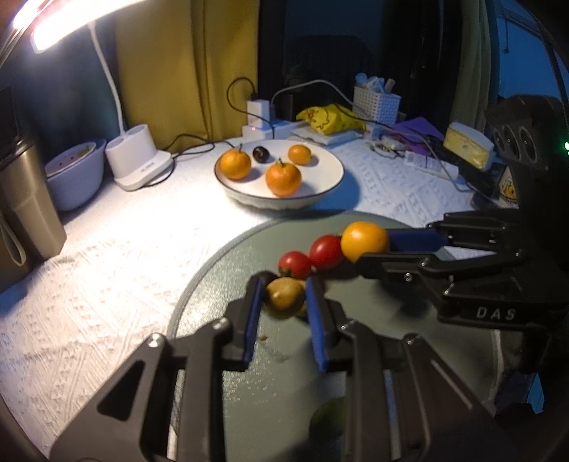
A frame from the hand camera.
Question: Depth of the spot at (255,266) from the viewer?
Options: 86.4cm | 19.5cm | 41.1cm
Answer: 19.5cm

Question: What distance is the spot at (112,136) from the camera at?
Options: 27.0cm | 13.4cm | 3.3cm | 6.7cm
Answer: 27.0cm

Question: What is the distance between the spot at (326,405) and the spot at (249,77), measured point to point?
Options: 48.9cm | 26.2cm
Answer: 48.9cm

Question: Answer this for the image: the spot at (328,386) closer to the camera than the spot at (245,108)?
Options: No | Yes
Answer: Yes

